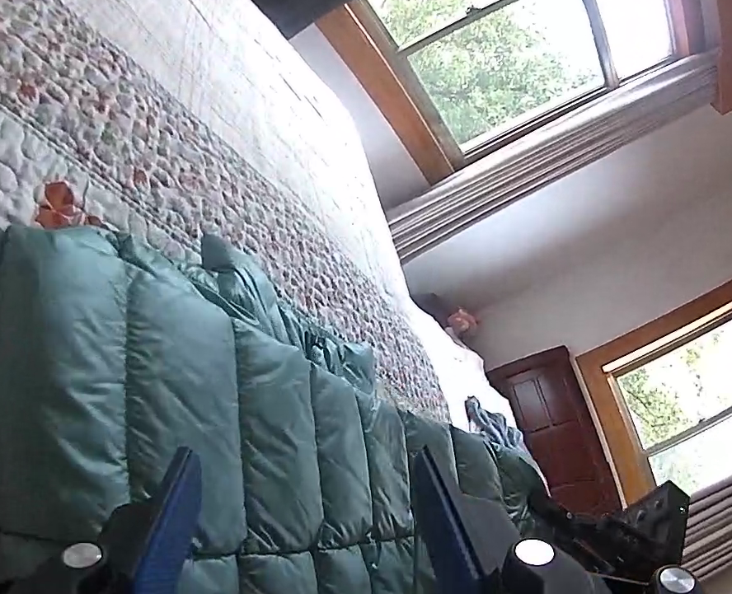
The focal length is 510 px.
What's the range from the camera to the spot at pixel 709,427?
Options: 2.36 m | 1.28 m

2.36 m

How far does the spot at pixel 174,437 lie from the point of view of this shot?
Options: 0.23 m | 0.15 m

0.15 m

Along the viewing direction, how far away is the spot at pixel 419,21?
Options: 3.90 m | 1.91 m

1.91 m

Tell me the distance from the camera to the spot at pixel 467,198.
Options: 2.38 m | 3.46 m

2.38 m

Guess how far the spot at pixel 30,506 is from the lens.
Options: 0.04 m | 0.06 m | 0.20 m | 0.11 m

0.11 m

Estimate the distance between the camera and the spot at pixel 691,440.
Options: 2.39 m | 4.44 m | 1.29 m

2.39 m

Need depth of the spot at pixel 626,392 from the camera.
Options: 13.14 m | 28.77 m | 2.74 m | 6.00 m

2.74 m

